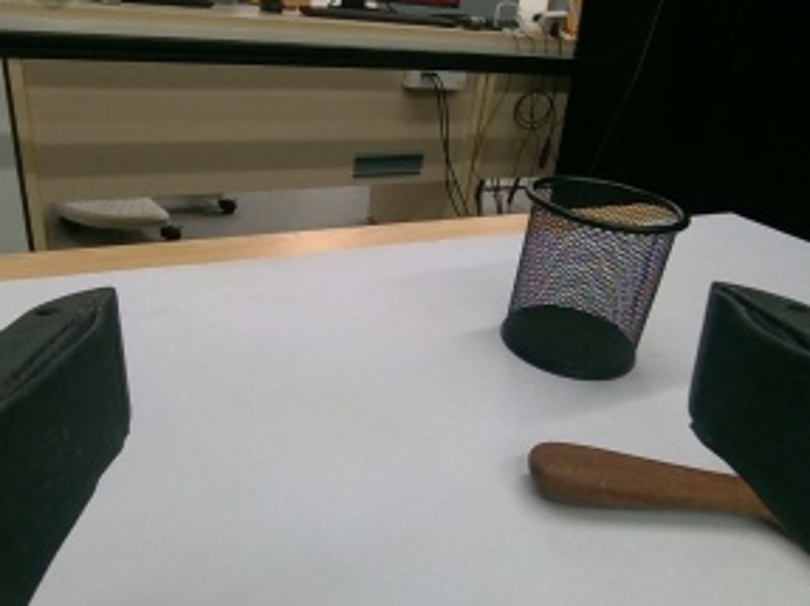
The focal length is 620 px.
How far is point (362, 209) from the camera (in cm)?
241.9
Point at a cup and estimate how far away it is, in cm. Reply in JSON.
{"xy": [588, 274], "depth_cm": 33.4}
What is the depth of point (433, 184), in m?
1.82
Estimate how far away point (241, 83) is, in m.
1.44
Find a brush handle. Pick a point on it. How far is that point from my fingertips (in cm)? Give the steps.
Where the fingertips would meet: pixel (397, 314), depth: about 11.4 cm
Brush handle: pixel (633, 477), depth: about 26.2 cm
Ahead = object depth - fingertip depth = 26.2 - 11.4 = 14.8 cm
Right of the fingertips: about 11.4 cm
Down from the fingertips: about 8.0 cm
Distance = sqrt(ahead^2 + right^2 + down^2) = sqrt(14.8^2 + 11.4^2 + 8.0^2) = 20.3 cm
